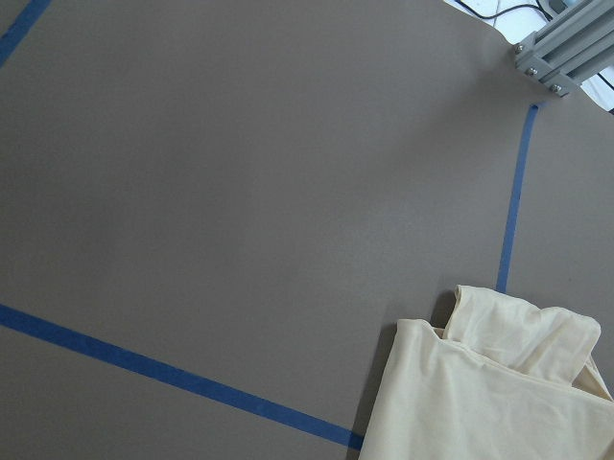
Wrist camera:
What's the z-distance of point <176, 431> from the camera? Measure in m.
0.254
Distance from camera: which is greater, point <450, 229> or point <525, 41>?
point <525, 41>
From the camera, how far is point <458, 218>? Measure in m.
0.370
